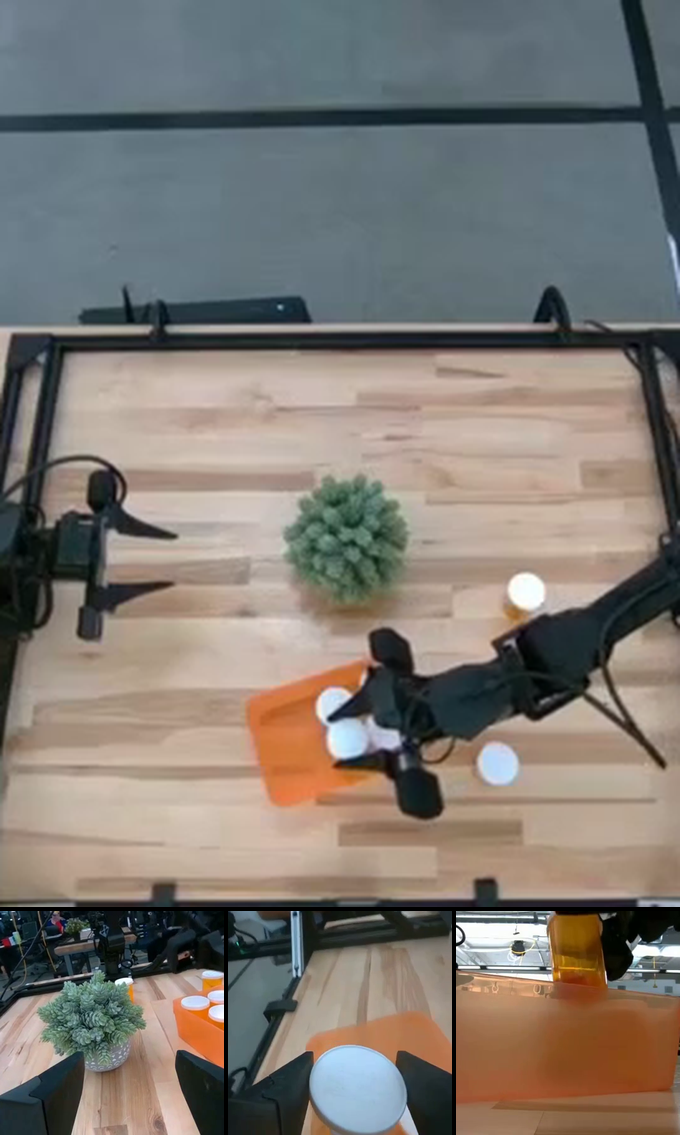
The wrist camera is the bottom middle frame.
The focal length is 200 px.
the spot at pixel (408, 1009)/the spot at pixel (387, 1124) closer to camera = the spot at pixel (387, 1124)
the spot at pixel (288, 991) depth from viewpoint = 395 millimetres
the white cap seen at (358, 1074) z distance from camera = 92 millimetres
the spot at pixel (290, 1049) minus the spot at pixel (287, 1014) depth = -58 millimetres
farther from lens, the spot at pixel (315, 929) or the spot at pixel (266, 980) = the spot at pixel (266, 980)
